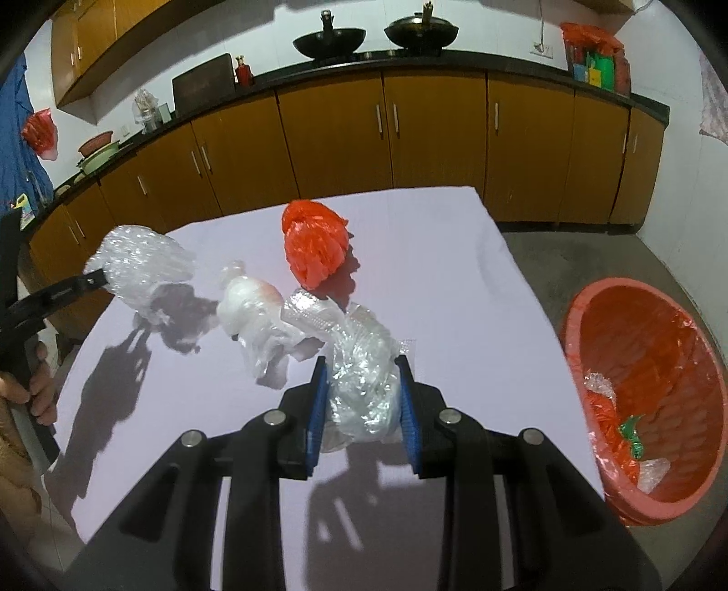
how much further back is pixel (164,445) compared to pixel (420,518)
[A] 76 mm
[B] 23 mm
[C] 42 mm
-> C
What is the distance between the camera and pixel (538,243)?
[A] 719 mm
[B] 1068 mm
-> B
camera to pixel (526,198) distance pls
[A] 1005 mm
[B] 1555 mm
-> A
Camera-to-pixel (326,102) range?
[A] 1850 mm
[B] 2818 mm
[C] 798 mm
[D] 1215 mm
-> C
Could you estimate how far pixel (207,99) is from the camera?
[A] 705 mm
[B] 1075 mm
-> B
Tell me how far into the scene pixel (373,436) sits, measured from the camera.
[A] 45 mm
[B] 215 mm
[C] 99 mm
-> C
